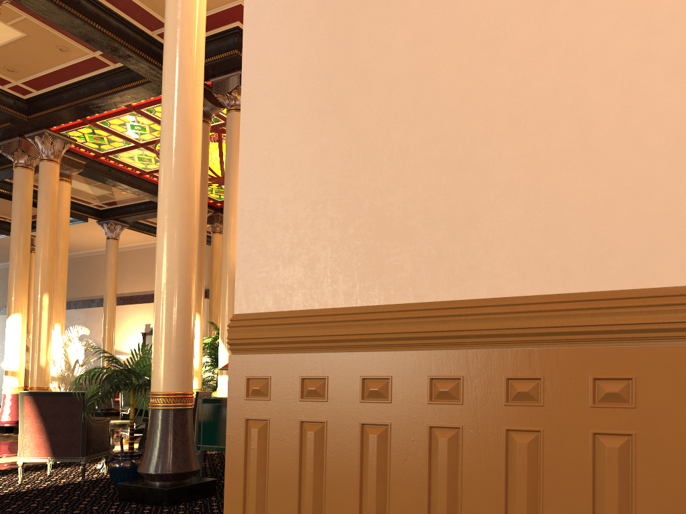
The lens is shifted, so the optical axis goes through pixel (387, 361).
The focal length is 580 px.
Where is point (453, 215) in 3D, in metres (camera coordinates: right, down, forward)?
(0.26, -0.60, 2.39)

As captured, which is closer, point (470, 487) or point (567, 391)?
point (567, 391)

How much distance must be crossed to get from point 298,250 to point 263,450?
954 mm

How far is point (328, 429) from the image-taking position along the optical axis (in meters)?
2.59

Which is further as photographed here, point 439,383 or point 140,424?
point 140,424

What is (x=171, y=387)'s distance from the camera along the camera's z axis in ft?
16.2

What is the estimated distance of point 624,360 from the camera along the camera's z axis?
206cm

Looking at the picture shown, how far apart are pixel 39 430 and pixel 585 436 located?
17.9 ft

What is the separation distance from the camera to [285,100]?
280cm

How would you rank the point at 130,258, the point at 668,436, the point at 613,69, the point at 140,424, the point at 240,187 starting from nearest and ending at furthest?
the point at 668,436 < the point at 613,69 < the point at 240,187 < the point at 140,424 < the point at 130,258

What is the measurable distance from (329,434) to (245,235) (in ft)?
3.57

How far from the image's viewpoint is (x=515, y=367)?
7.32 ft

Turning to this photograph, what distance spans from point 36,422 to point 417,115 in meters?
5.03

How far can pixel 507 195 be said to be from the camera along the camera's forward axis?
229 centimetres

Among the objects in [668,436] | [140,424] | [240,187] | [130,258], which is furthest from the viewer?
[130,258]

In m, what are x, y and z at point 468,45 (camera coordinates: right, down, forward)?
(0.31, -1.30, 2.40)

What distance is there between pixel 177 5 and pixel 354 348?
4325 mm

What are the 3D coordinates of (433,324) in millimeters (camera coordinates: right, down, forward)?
(179, -147, 2385)

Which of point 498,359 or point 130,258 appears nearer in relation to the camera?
point 498,359

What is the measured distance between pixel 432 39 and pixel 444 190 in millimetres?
664

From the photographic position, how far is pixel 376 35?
2594 mm

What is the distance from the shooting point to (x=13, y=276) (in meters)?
11.7

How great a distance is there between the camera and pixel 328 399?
102 inches
